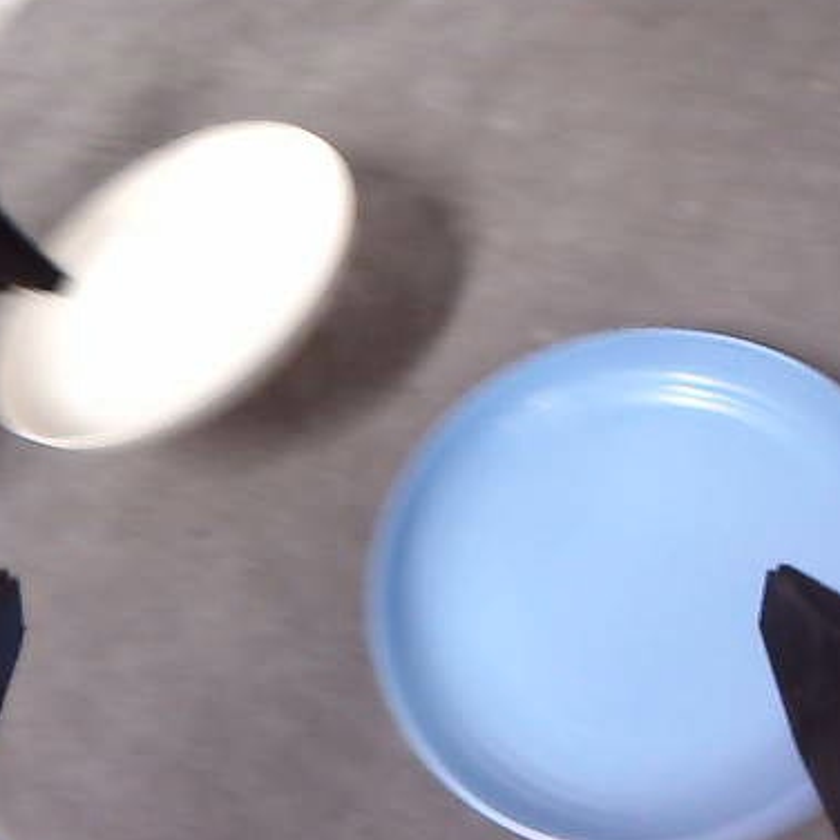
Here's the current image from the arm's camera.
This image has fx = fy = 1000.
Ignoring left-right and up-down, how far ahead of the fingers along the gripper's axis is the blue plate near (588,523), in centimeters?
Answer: 24.5 centimeters
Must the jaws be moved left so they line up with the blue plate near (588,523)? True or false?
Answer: false
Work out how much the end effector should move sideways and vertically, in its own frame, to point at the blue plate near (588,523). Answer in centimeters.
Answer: right: 7.8 centimeters / down: 13.4 centimeters
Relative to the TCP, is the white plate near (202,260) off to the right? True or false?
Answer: false
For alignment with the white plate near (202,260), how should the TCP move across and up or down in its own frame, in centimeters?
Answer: left: 9.7 centimeters / down: 6.8 centimeters
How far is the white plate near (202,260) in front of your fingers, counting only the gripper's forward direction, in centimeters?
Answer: 39.7 centimeters
